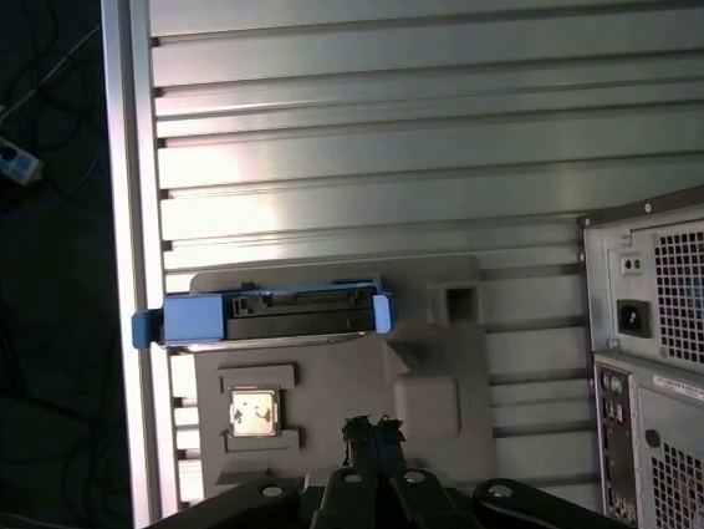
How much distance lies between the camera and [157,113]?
371 mm

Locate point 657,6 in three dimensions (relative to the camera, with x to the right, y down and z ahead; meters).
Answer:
(0.236, -0.199, 0.384)

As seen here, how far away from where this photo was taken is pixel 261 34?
0.375 metres

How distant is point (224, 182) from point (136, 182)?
0.069 metres

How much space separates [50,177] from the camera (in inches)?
45.14

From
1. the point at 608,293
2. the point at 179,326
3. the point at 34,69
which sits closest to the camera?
the point at 179,326

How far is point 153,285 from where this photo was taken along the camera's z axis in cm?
36.7

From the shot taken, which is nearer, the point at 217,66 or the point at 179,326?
the point at 179,326

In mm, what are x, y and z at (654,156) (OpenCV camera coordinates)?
(231, -83, 380)

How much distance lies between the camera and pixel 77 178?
1.150 meters

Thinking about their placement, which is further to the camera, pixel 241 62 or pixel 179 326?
pixel 241 62

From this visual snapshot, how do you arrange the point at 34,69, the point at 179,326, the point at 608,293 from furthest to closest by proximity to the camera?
1. the point at 34,69
2. the point at 608,293
3. the point at 179,326

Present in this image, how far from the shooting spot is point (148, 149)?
0.370 m

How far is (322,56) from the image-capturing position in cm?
37.5

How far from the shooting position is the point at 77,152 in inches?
45.34

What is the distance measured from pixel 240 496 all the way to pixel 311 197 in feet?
0.935

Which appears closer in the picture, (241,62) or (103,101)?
(241,62)

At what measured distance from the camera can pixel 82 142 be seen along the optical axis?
45.40 inches

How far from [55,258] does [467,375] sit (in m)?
1.111

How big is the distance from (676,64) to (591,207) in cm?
12.9

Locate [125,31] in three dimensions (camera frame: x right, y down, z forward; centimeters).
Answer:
(-17.5, -18.0, 37.1)

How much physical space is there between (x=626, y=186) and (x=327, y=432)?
29.2cm

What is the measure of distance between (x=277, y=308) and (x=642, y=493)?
0.879ft
